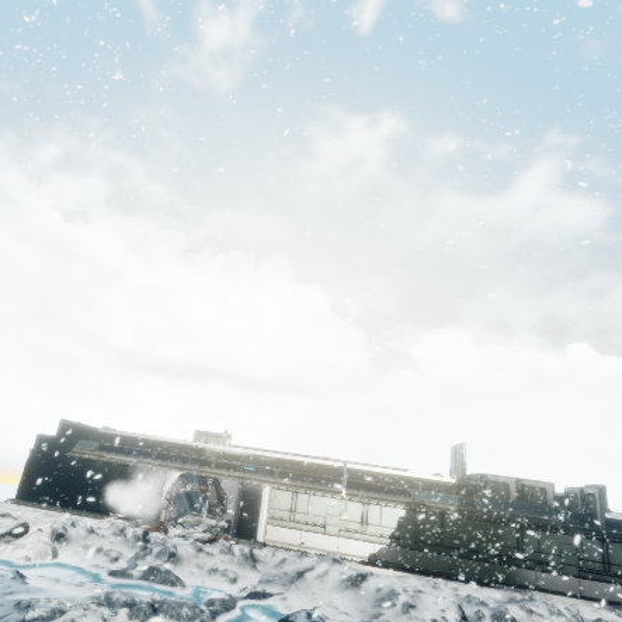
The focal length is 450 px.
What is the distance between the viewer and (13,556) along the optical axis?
52.3 feet

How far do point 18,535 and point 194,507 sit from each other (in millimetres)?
14537

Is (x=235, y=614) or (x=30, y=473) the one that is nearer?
(x=235, y=614)

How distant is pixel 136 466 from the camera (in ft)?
78.6

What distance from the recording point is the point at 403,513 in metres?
22.6

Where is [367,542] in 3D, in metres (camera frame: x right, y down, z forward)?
(2.59, 11.50, 22.17)

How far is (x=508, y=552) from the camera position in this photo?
859 inches

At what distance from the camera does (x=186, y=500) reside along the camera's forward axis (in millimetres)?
31034

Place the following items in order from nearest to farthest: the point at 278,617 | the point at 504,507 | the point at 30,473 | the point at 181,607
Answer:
the point at 181,607 → the point at 278,617 → the point at 504,507 → the point at 30,473

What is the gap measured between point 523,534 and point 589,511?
4167 millimetres

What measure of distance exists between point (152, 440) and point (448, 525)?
17.5 meters

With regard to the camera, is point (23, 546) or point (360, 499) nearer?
point (23, 546)

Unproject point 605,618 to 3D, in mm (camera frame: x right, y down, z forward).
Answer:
(12040, 12881, 19648)

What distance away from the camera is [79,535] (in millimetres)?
18499

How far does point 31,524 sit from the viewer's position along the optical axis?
18.6 meters

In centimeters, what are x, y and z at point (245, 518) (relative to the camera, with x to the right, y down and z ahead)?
(-358, 1095, 2292)

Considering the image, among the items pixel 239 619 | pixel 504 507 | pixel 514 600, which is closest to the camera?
pixel 239 619

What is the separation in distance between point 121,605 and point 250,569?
7.78m

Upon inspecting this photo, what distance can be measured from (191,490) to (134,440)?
6.91 meters

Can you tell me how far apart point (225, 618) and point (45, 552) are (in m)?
8.17

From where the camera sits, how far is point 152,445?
26.7m

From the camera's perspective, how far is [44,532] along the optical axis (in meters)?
17.8

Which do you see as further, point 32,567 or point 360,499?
point 360,499
